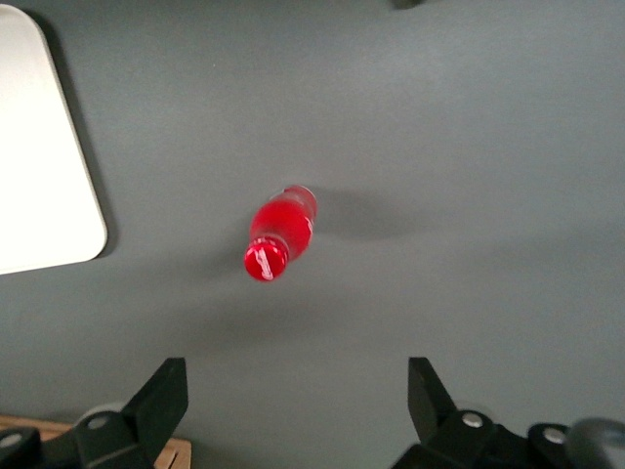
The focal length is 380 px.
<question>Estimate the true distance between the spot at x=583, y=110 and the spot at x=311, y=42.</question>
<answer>about 11.1 inches</answer>
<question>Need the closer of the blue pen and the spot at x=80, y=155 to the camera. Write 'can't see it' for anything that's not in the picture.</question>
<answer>can't see it</answer>
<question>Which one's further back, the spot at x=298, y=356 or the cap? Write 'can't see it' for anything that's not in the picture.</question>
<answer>the spot at x=298, y=356</answer>
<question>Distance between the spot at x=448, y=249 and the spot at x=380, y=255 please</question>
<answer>about 3.0 inches</answer>
